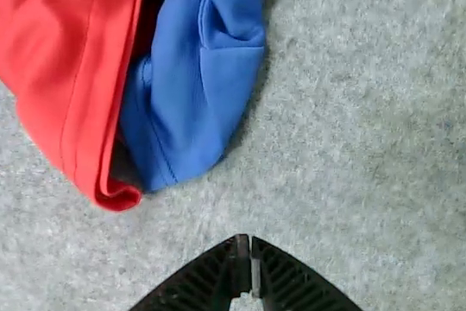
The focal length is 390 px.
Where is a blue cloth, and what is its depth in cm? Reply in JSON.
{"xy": [187, 92], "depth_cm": 20.1}
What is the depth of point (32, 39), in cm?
16.9
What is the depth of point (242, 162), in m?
0.229
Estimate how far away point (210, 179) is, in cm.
23.0
